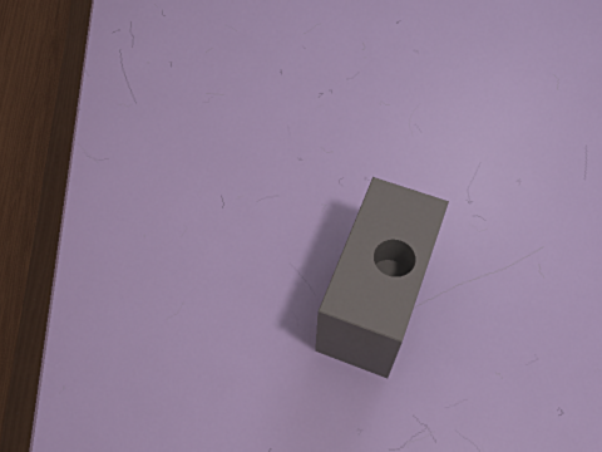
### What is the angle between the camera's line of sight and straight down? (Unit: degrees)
29 deg

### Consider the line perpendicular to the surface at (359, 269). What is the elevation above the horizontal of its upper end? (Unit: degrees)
90 deg

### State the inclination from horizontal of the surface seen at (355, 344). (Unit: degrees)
90 deg

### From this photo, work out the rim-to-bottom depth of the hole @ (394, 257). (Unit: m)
0.019 meters

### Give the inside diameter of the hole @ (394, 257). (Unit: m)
0.018 meters

